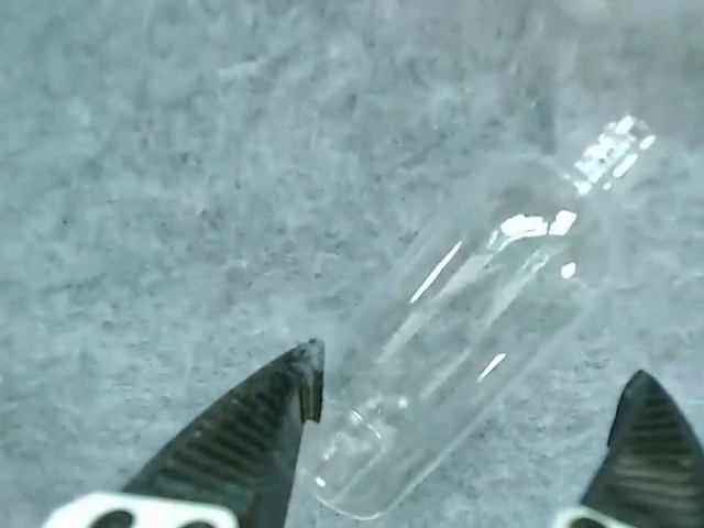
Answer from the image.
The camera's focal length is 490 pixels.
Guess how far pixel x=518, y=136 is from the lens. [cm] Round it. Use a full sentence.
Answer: From the lens, pixel x=518, y=136 is about 13 centimeters away.
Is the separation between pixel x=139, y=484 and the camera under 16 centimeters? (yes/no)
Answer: Yes.
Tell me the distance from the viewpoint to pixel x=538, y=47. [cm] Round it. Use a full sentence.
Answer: The estimated depth of pixel x=538, y=47 from the camera is 12 centimeters.
